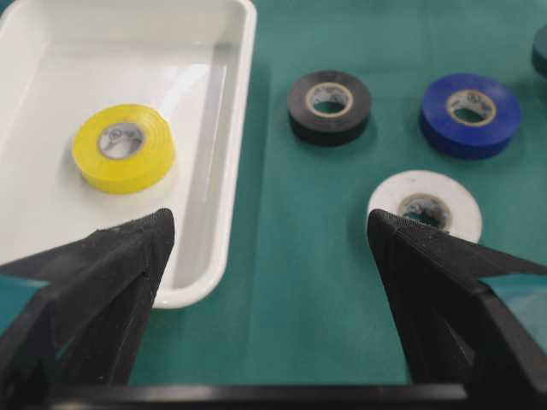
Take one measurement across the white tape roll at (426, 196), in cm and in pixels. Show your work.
True size ~ 7.3 cm
Opposite edges: (376, 188), (480, 213)
Apparent size = sqrt((480 - 376)**2 + (213 - 188)**2) = 107 px
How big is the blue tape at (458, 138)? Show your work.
True size ~ 7.3 cm
Opposite edges: (421, 107), (518, 126)
Apparent size = sqrt((518 - 421)**2 + (126 - 107)**2) = 99 px
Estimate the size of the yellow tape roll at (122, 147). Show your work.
True size ~ 7.3 cm
Opposite edges: (77, 164), (170, 133)
Apparent size = sqrt((170 - 77)**2 + (164 - 133)**2) = 98 px
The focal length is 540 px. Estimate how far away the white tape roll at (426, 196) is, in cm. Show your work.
Depth = focal length * true size / apparent size = 540 * 7.3 / 107 = 36.8 cm
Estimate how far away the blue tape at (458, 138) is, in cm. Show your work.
Depth = focal length * true size / apparent size = 540 * 7.3 / 99 = 39.8 cm
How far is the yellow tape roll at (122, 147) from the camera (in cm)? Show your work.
Depth = focal length * true size / apparent size = 540 * 7.3 / 98 = 40.2 cm
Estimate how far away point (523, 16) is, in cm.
50.6
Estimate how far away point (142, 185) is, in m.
0.409
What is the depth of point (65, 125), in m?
0.454
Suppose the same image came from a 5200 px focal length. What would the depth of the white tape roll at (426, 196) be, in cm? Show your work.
Depth = focal length * true size / apparent size = 5200 * 7.3 / 107 = 354.8 cm
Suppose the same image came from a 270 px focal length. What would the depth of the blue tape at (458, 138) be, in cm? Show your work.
Depth = focal length * true size / apparent size = 270 * 7.3 / 99 = 19.9 cm
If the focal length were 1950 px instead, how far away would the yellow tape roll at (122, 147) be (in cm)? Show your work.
Depth = focal length * true size / apparent size = 1950 * 7.3 / 98 = 145.3 cm
